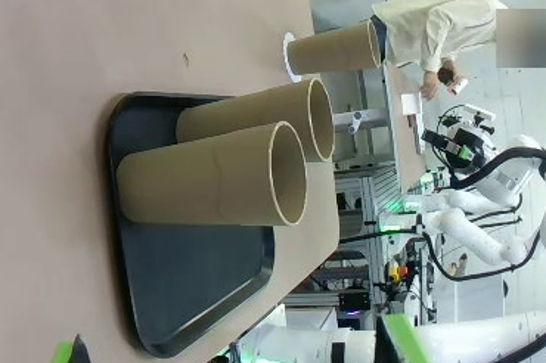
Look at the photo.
Question: width of the tall tapered matte tan-brown cup at x=242, y=177?
(1) 2.8 in (2) 5.8 in
Answer: 1

Question: Figure out the length of the tall tapered matte tan-brown cup at x=242, y=177.
(1) 12.7 in (2) 6.6 in (3) 24.2 in
Answer: 2

Question: Which is nearer to us in this shot, the tall tapered matte tan-brown cup at x=242, y=177 or the black tray at x=186, y=273?
(1) the tall tapered matte tan-brown cup (2) the black tray
Answer: 1

